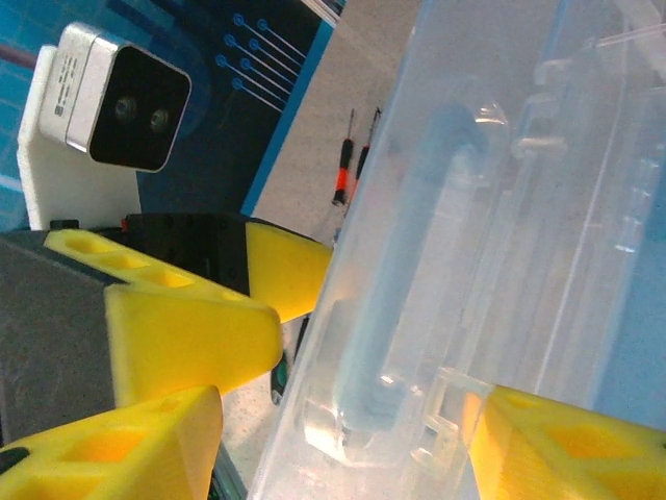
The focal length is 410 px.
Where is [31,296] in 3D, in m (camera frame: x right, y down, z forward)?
(-0.066, 0.009, 0.088)

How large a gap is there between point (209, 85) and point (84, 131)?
0.605 m

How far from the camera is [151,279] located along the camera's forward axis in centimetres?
9.9

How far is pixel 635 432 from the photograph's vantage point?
2.60 inches

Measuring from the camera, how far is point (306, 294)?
20.2 cm

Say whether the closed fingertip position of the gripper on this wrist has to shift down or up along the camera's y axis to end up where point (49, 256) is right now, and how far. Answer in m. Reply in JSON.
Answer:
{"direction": "up", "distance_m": 0.034}

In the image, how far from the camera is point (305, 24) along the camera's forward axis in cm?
74.1

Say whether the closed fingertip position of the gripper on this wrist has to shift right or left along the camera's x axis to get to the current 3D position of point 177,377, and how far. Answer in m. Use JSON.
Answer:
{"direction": "left", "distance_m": 0.036}

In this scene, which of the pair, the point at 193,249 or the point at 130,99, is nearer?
the point at 130,99

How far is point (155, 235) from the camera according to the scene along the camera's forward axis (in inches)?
6.77

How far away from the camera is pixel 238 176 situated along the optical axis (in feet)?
2.461

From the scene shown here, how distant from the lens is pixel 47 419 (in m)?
0.090

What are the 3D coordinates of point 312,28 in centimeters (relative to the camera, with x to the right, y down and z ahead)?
(-4.1, -41.8, 75.0)

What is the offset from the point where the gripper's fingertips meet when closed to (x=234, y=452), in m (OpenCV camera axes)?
(-0.129, 0.218, 0.422)

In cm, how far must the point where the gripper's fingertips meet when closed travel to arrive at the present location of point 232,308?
3.3

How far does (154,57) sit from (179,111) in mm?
25

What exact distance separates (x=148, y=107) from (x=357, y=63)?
501 mm

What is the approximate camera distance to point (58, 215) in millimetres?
154

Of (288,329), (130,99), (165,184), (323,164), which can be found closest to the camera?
(130,99)

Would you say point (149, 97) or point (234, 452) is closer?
point (149, 97)

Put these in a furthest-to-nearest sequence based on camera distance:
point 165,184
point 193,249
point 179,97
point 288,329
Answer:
point 165,184, point 288,329, point 193,249, point 179,97

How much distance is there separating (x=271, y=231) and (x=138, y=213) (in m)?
0.061

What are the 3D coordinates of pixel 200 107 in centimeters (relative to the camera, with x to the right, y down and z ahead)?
(-22.6, -24.6, 68.2)

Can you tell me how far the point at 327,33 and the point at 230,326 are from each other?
0.761 m

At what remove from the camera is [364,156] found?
1.645 feet

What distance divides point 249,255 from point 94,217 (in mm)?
71

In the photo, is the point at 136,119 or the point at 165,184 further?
the point at 165,184
